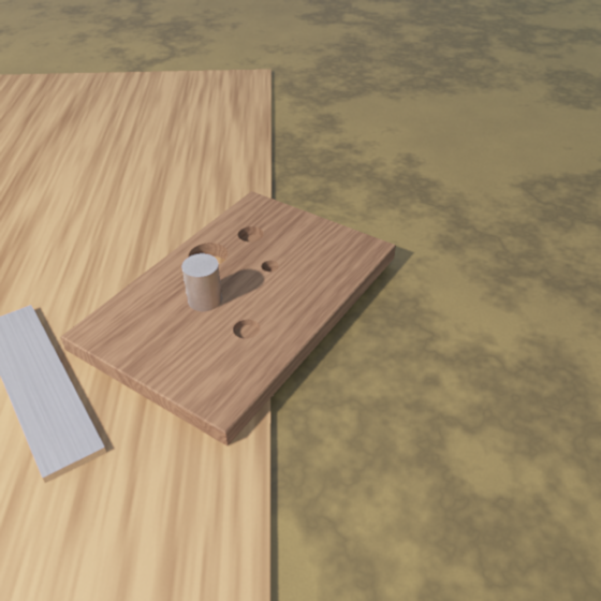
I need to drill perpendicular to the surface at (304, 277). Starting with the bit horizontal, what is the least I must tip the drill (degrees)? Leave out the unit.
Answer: 90
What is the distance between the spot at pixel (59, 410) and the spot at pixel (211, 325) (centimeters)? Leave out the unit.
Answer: 7
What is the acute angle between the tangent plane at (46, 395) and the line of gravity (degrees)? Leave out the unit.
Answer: 90
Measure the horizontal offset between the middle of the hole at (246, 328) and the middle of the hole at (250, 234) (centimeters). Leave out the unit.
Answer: 7
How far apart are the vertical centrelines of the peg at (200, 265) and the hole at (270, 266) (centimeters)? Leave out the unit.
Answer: 4
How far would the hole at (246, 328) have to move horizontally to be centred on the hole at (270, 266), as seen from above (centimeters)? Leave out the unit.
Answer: 4
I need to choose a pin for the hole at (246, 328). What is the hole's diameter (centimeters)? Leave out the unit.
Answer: 1
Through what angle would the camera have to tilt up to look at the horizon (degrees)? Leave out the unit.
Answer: 43
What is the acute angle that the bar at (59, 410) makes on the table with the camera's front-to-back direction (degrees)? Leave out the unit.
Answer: 33
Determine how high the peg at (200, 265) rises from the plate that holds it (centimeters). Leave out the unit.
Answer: 2
